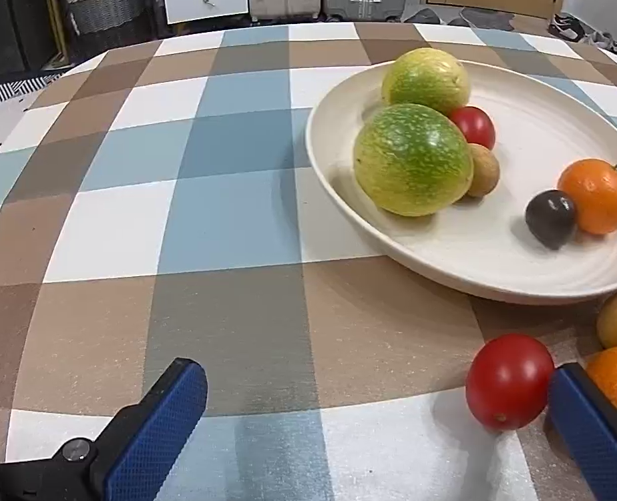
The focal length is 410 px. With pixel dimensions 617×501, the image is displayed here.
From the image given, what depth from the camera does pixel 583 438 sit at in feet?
0.248

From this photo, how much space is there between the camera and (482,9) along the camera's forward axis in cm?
237.0

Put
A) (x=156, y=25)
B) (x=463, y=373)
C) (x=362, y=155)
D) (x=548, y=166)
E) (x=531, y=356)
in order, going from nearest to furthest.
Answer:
(x=531, y=356) < (x=463, y=373) < (x=362, y=155) < (x=548, y=166) < (x=156, y=25)

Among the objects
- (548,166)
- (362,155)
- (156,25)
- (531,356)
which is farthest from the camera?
(156,25)

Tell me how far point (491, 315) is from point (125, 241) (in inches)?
7.57

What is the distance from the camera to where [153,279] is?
195mm

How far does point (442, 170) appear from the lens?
17.7 cm

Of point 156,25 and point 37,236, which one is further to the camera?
point 156,25

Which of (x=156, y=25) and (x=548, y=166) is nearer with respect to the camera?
(x=548, y=166)

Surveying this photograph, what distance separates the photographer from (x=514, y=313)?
17.2 centimetres

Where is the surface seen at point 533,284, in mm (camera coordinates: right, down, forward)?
(108, 17, 178)

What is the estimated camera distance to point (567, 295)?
141mm

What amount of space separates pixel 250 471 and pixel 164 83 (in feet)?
1.072

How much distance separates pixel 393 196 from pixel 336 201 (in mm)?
28

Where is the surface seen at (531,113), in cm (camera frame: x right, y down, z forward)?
(16.9, -10.8, 27.2)

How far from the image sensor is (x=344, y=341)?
16.9cm

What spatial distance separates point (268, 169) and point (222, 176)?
0.094 ft

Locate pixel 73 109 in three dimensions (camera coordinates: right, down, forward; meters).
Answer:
(-0.226, -0.127, 0.323)

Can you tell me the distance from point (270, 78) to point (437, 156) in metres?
0.209

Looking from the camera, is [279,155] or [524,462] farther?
[279,155]

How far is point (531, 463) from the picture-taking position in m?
0.126

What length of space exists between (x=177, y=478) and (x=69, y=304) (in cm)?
10.6

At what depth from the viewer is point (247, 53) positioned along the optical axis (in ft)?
1.224
